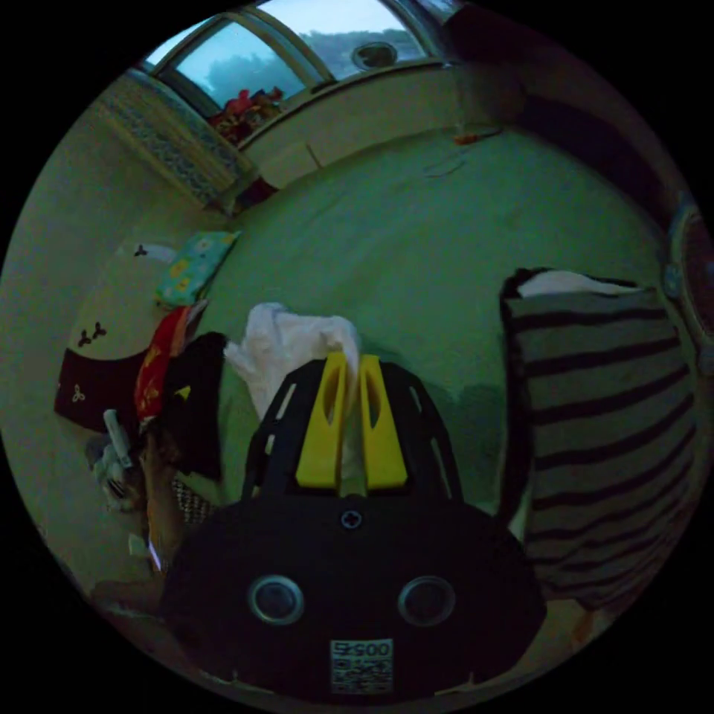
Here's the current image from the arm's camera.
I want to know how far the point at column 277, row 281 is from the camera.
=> 602 millimeters from the camera.
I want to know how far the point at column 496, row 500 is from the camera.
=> 201 millimeters from the camera.
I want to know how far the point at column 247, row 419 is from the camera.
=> 461 millimeters from the camera.
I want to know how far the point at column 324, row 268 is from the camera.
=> 510 millimeters from the camera.
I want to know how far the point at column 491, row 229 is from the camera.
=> 331 millimeters from the camera.
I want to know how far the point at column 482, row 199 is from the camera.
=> 372 millimeters from the camera.
